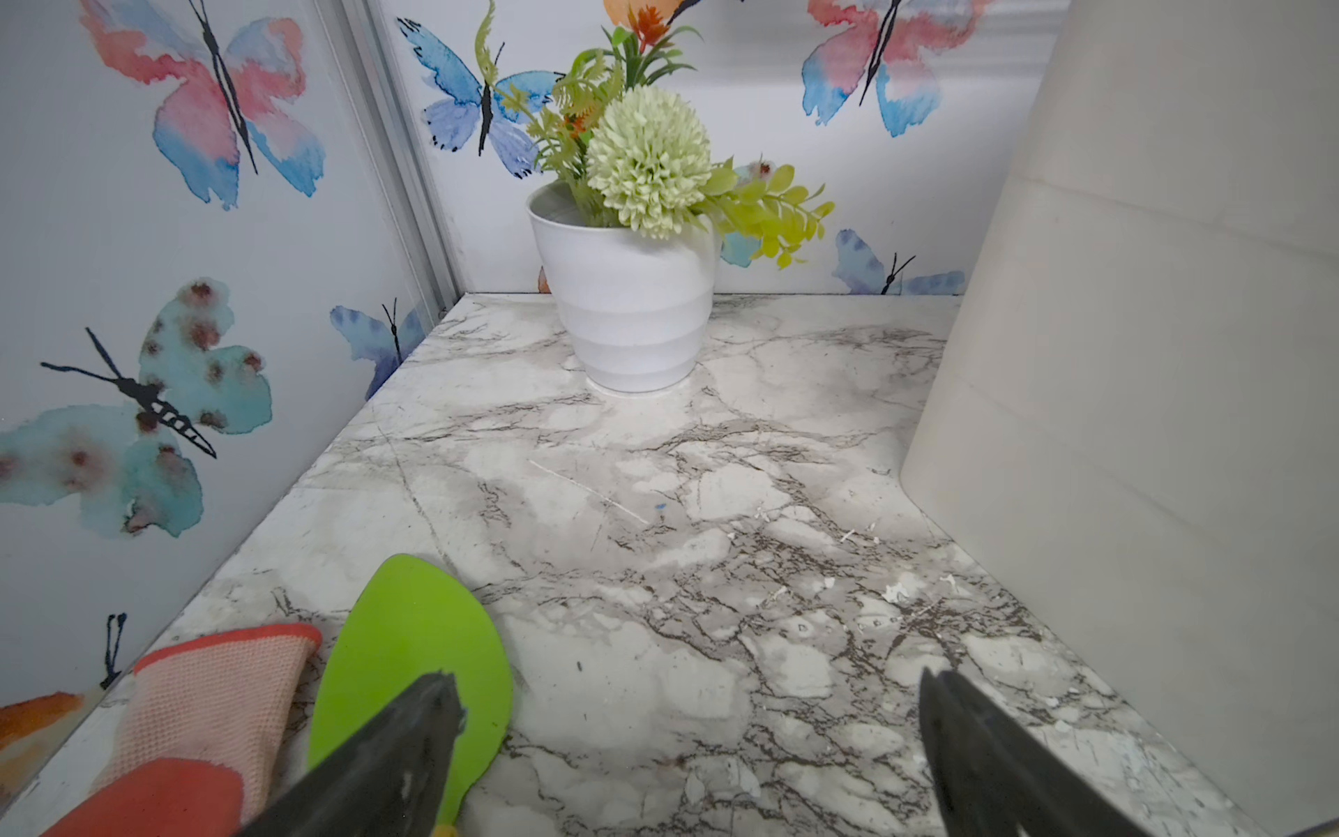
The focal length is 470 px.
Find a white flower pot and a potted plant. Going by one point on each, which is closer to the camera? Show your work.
White flower pot: at (630, 286), depth ≈ 27.7 cm
Potted plant: at (634, 216), depth ≈ 23.4 cm
Compare the depths: 23.4 < 27.7
Closer to the camera: potted plant
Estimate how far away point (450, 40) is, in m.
0.398
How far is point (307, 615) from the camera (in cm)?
22.1
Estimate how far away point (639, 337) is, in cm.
30.5
